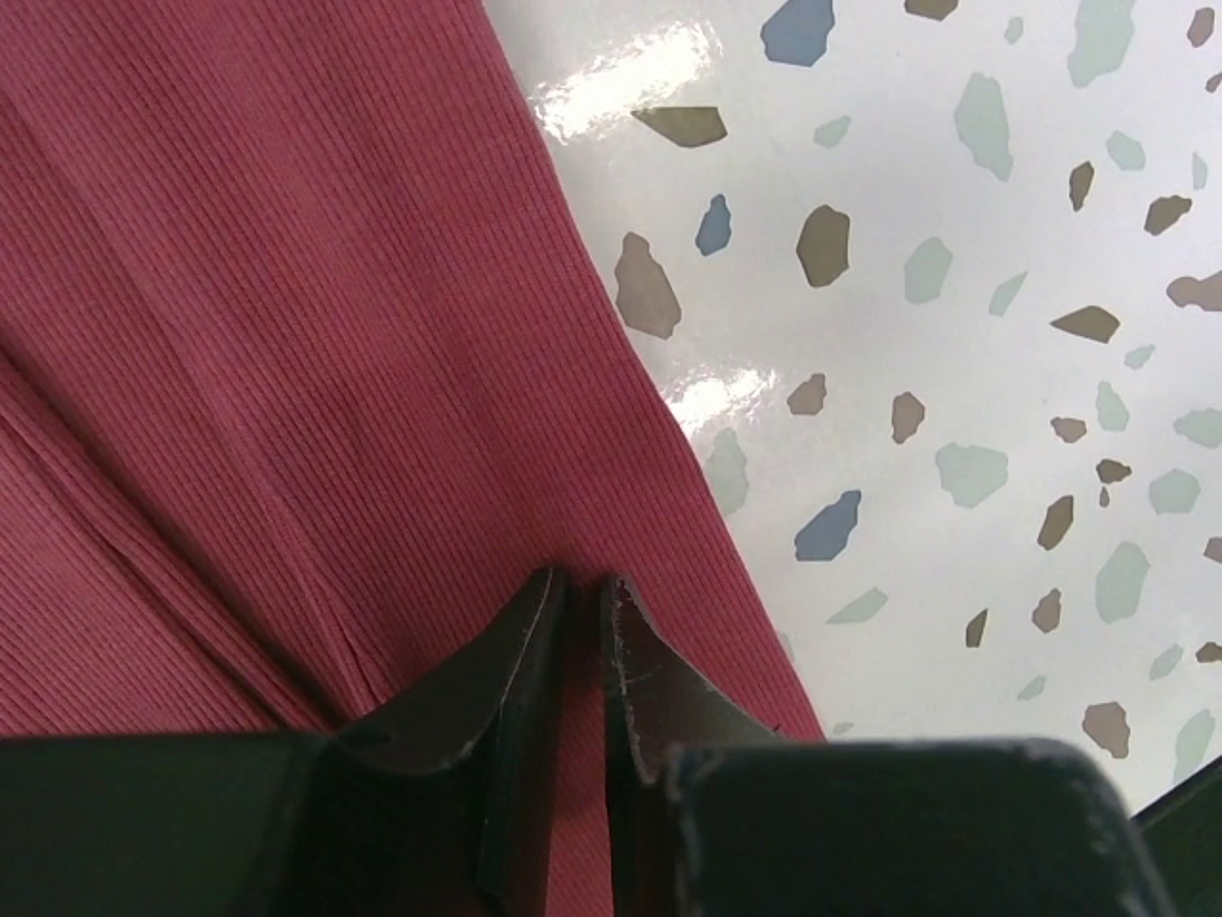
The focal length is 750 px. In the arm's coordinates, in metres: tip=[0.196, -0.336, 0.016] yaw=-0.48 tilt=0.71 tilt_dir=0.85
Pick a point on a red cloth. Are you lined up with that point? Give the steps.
Red cloth: at (325, 386)
Where the gripper would land if it went straight down: (581, 587)
Offset right in the picture ≈ -0.046 m
Offset up in the picture ≈ 0.040 m
Picture right, in the arm's axes = (cos(yaw), sin(yaw)) = (cos(-0.48), sin(-0.48)) = (0.887, -0.462)
Picture up, in the arm's axes = (-sin(yaw), cos(yaw)) = (0.462, 0.887)
Move = offset right × picture right + offset up × picture up = -0.046 × (0.887, -0.462) + 0.040 × (0.462, 0.887) = (-0.022, 0.057) m
Goal = tip + move = (0.196, -0.336) + (-0.022, 0.057) = (0.174, -0.279) m
Distance to move = √((-0.022)² + 0.057²) = 0.061 m
Lined up (within 0.02 m)? 0.061 ≥ 0.02, so no
